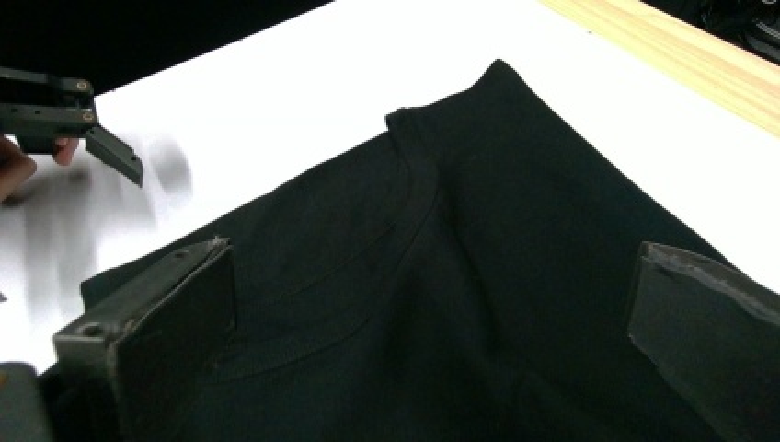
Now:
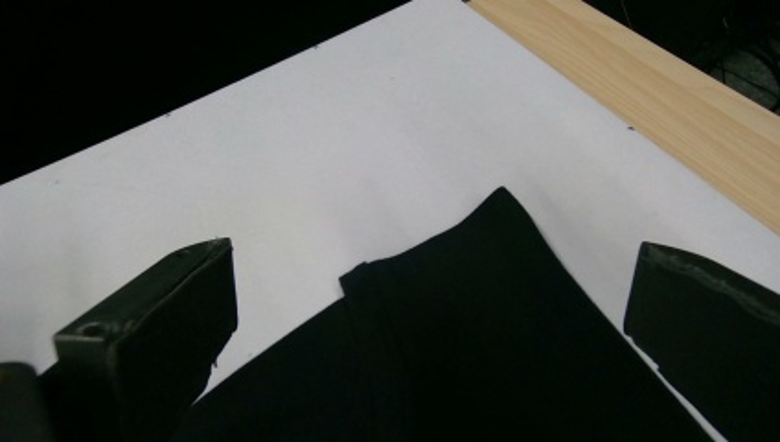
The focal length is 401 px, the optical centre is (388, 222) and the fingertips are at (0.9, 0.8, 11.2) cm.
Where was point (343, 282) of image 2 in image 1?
[388, 119]
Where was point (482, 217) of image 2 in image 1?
[487, 82]
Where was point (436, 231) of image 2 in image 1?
[455, 92]
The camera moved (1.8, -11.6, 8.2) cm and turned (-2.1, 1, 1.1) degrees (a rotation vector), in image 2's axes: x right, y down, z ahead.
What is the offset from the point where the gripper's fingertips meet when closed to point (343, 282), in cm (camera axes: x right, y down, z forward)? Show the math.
In image 1: (388, 119)
Lens distortion: small
Without the rotation = (388, 119) rotated by (2.1, -1, -1.1) degrees = (379, 103)
Parallax in y = 103 - 282 = -179 px
Pixels from centre = 103 - 222 = -119 px
Depth = (focal length * move down - pixels from centre * move ahead) / parallax = (401 * (-11.6) - (-119) * 8.2) / (-179) = (-4651.6 - (-975.8)) / (-179) = -3675.8 / (-179) = 20.5 cm
Right of the camera = (x - centre x) * depth / focal length = (343 - 388) * 20.5 / 401 = -2.3 cm
Down from the camera = (y - centre y) * depth / focal length = (282 - 222) * 20.5 / 401 = 3.1 cm
Offset = (right, down, depth) - fingertips = (-2.3, 3.1, 20.5) - (0.9, 0.8, 11.2) = (-3.2, 2.3, 9.3) cm
Between the fingers? no
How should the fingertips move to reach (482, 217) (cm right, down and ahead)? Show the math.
In image 1: (487, 82)
Lens distortion: small
Without the rotation = (487, 82) rotated by (2.1, -1, -1.1) degrees = (478, 64)
Parallax in y = 64 - 217 = -153 px
Pixels from centre = 64 - 222 = -158 px
Depth = (focal length * move down - pixels from centre * move ahead) / parallax = (401 * (-11.6) - (-158) * 8.2) / (-153) = (-4651.6 - (-1295.6)) / (-153) = -3356 / (-153) = 21.9 cm
Right of the camera = (x - centre x) * depth / focal length = (482 - 388) * 21.9 / 401 = 5.1 cm
Down from the camera = (y - centre y) * depth / focal length = (217 - 222) * 21.9 / 401 = -0.3 cm
Offset = (right, down, depth) - fingertips = (5.1, -0.3, 21.9) - (0.9, 0.8, 11.2) = (4.2, -1.1, 10.7) cm
Between the fingers? no
